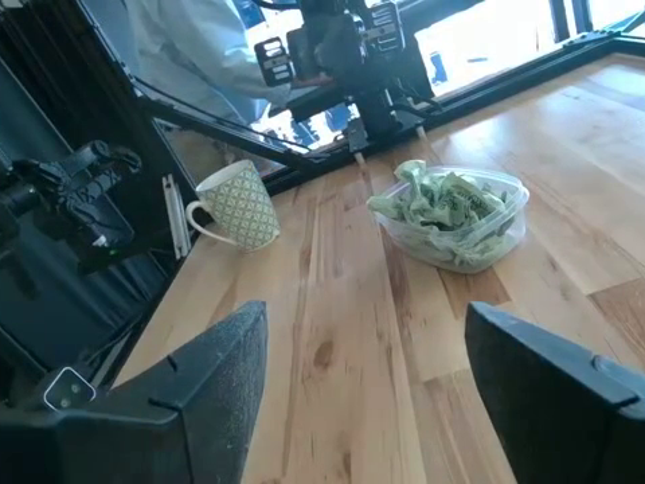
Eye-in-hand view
Give the depth of the surface at (555,295) relative to the camera. (Unit: centimetres) Digits only.

30.4

Need depth of the surface at (633,346) from the camera. (Unit: centimetres) Digits only.

24.8

Guess how far the surface at (446,327) is from the lens. (Unit: centimetres) Digits only.

32.4

Find the distance between the surface at (164,316) and the camera. (Unit: centimetres) Digits only.

53.9

does the surface at (389,172) sit further than 79 cm away from the lens
(yes/no)

no

Quick check: how far is the surface at (555,295) from the surface at (633,346)? (Unit: centimetres) Digits only.

6.3

From where this photo was taken, how far away is the surface at (285,424)? (Unit: centimetres) Digits only.

31.2

What's the range from the camera to the surface at (562,238)? (Unit: centimetres) Digits only.

35.1

